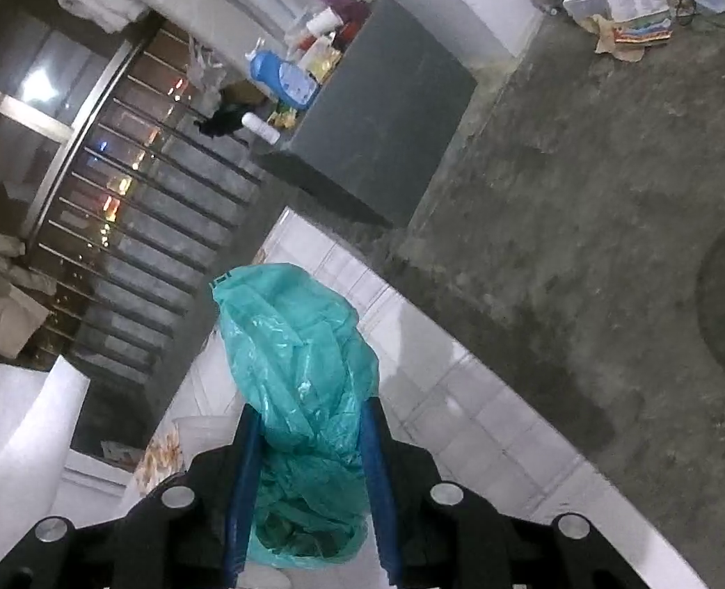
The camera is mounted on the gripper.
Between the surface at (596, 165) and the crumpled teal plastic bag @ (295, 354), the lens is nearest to the crumpled teal plastic bag @ (295, 354).
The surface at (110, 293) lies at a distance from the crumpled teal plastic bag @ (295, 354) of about 2.580 meters.
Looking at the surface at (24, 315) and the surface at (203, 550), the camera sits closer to the surface at (203, 550).
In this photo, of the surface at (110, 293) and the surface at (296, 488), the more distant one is the surface at (110, 293).
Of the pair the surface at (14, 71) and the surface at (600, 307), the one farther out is the surface at (14, 71).
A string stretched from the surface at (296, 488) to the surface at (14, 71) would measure 2.780 meters.
